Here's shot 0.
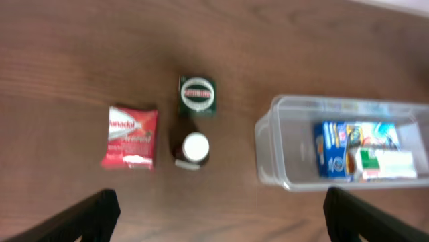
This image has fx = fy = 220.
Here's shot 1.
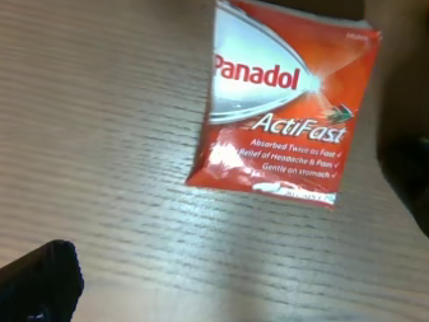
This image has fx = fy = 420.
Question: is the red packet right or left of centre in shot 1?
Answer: right

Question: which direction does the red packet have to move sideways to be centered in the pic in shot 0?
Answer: right

